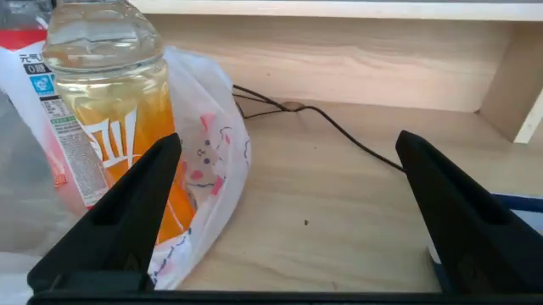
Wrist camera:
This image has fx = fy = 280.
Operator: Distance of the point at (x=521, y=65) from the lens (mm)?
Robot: It's about 379 mm away.
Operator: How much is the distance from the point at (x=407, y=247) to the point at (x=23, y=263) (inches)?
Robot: About 12.2 in.
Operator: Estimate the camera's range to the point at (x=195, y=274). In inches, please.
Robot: Depth: 8.9 in.
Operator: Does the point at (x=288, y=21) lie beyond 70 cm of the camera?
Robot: No
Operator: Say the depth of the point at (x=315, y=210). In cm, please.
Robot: About 28.7 cm from the camera.
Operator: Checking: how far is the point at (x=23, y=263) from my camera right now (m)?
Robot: I'd say 0.208 m.
